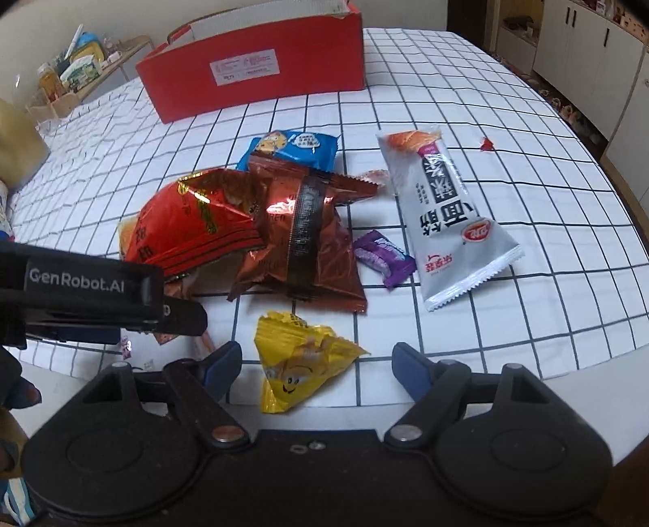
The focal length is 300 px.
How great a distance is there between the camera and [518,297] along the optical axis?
0.166 meters

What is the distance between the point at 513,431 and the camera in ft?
0.164

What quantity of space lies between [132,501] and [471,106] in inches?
15.73

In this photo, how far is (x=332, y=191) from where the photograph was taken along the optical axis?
158 millimetres

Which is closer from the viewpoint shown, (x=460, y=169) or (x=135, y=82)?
(x=460, y=169)

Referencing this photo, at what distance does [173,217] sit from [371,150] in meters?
0.179

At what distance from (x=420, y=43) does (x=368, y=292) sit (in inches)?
19.98

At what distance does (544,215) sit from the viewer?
194mm

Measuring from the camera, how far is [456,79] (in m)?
0.318

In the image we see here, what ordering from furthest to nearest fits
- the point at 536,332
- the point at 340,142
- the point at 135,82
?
the point at 135,82, the point at 340,142, the point at 536,332

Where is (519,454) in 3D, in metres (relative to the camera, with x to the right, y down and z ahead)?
(0.041, 0.036, 0.043)

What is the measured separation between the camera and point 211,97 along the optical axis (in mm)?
310

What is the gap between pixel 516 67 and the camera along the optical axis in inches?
64.83

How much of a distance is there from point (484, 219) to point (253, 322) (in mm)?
151

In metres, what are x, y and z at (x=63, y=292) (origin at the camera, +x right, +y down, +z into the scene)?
(-0.091, 0.006, 0.079)

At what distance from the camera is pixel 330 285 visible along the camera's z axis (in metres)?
0.165
